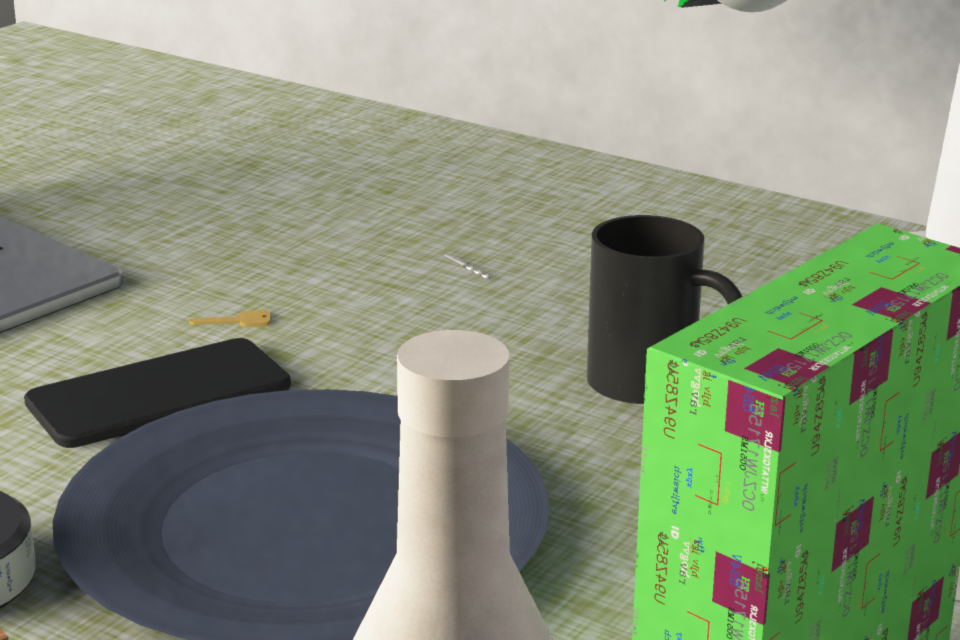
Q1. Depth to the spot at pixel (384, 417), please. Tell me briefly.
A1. 105.2 centimeters, roughly.

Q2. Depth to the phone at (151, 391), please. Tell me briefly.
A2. 108.9 centimeters, roughly.

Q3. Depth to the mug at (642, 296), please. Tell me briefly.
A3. 106.5 centimeters, roughly.

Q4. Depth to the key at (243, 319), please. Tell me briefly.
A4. 119.3 centimeters, roughly.

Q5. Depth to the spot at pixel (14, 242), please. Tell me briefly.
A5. 128.5 centimeters, roughly.

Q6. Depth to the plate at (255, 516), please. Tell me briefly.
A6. 96.8 centimeters, roughly.

